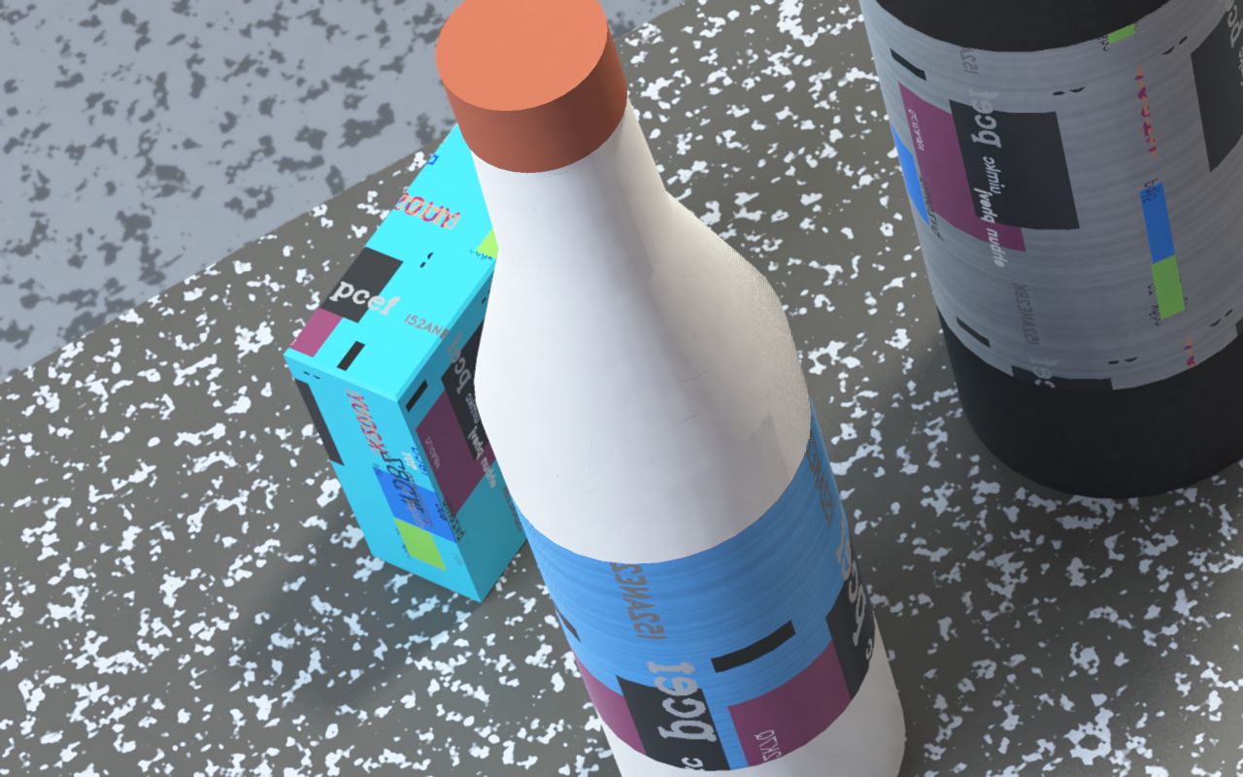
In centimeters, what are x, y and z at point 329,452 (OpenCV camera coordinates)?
(-6.2, 1.4, 98.5)

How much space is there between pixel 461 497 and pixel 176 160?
1.366m

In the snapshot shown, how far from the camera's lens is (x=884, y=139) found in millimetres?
1058

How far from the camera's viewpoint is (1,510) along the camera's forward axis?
1.048m

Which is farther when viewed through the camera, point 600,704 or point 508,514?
point 508,514

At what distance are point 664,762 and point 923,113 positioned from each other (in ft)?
0.459

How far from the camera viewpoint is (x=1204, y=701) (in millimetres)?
953

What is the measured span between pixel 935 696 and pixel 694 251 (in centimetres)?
17.2

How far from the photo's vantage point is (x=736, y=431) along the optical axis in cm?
84.2

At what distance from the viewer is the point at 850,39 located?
1.078 meters

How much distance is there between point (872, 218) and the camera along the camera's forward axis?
1.045 meters

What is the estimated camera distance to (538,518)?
86.4 cm

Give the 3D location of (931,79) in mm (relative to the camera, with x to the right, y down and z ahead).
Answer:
(60, -59, 888)

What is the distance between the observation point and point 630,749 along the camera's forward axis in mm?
929

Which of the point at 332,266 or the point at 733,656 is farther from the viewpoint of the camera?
the point at 332,266

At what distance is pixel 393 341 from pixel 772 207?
13.3 cm

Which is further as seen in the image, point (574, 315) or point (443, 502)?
point (443, 502)

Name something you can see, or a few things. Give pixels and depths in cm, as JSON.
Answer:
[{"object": "bottle", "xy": [657, 430], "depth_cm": 83.5}]
